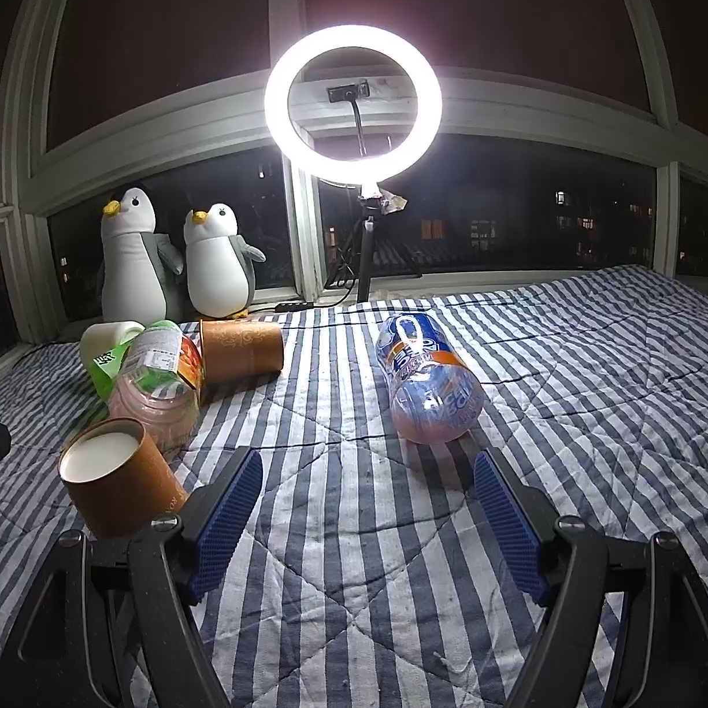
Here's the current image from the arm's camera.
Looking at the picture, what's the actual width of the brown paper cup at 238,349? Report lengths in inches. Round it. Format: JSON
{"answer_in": 2}
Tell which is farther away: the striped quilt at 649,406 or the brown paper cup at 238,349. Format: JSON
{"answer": "brown paper cup"}
